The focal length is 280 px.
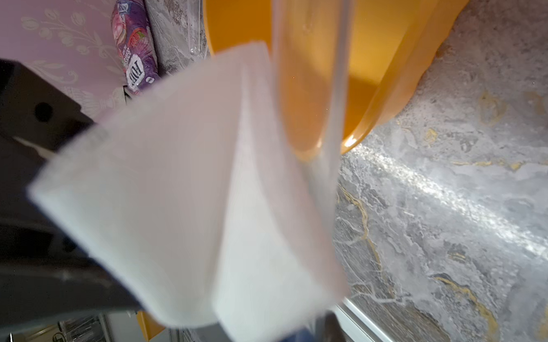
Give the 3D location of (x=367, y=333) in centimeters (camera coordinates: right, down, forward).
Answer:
(8.8, 14.1, 24.9)

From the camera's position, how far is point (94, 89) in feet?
2.155

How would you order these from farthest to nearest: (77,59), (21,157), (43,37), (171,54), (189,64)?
(77,59), (43,37), (171,54), (189,64), (21,157)

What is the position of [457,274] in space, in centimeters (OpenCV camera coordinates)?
(12.1, 6.4, 17.2)

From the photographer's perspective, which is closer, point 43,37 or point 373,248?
point 373,248

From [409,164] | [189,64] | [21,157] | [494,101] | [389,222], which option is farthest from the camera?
[189,64]

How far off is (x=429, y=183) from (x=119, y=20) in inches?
20.89

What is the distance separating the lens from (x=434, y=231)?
0.178m

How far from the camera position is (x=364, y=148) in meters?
0.206

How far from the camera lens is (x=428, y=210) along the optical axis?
17.8cm

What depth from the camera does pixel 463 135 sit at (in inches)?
5.99

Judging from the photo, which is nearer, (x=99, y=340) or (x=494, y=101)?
(x=494, y=101)

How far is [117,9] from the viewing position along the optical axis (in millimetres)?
483

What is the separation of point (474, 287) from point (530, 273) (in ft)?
0.108

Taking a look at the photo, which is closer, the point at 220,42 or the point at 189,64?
the point at 220,42

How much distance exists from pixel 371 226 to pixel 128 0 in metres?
0.490

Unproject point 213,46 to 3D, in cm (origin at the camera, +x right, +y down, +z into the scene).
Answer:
(-4.6, -8.9, 21.6)

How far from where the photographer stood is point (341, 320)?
27.2 cm

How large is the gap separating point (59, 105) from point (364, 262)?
22.2cm

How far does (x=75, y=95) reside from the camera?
640mm

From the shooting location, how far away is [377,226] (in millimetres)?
213

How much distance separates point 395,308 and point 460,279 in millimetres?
63

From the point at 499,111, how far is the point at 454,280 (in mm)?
105
